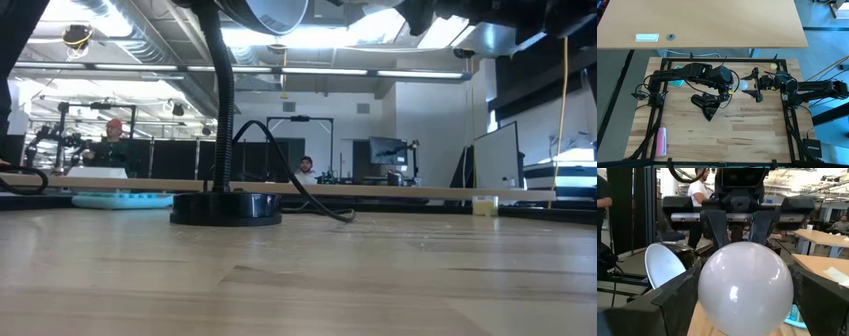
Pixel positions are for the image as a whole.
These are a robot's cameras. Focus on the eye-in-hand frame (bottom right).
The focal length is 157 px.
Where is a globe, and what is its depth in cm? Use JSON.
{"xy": [743, 288], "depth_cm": 8.2}
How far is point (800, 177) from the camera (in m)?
4.70
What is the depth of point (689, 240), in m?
2.58
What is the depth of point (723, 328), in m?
0.09
